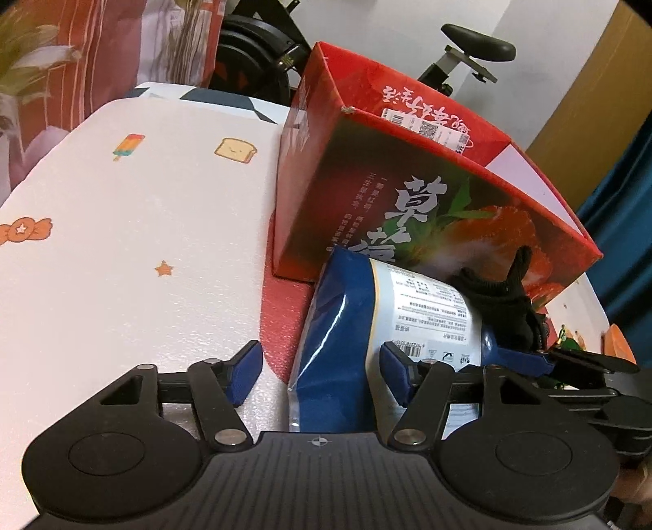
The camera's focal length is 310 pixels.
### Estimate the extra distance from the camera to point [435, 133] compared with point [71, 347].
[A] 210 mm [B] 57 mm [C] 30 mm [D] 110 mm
[A] 210 mm

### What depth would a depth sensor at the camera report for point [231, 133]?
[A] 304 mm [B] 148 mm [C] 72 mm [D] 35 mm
[A] 304 mm

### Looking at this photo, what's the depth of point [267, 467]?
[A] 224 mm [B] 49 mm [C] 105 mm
[B] 49 mm

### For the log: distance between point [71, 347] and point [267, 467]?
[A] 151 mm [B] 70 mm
[A] 151 mm

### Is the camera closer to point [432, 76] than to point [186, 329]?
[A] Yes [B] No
[B] No

